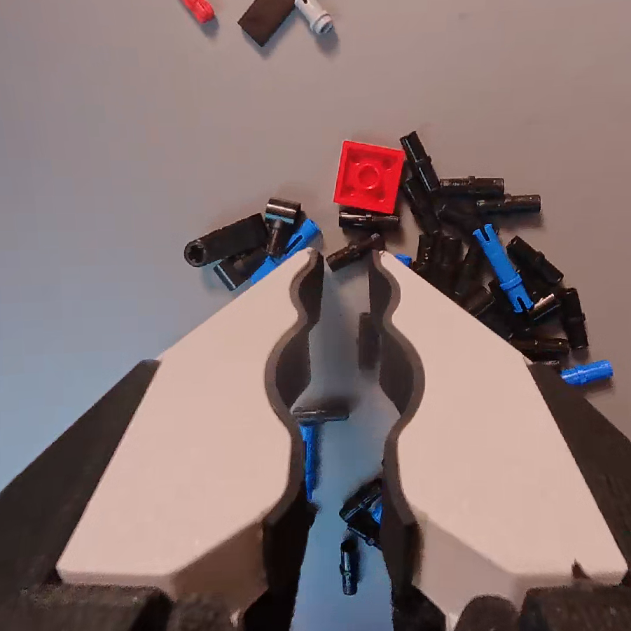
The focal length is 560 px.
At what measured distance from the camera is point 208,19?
0.480 feet

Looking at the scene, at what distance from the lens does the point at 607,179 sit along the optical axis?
5.48 inches

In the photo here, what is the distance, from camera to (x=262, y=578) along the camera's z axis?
73 millimetres

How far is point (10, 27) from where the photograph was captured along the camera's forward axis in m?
0.157

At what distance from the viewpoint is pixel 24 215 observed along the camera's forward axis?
170mm
